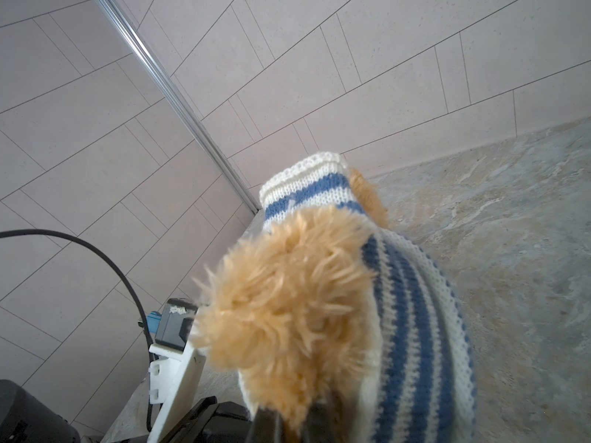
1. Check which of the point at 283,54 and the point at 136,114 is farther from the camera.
point at 136,114
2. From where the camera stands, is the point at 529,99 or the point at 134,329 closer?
point at 529,99
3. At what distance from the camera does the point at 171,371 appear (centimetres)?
16.5
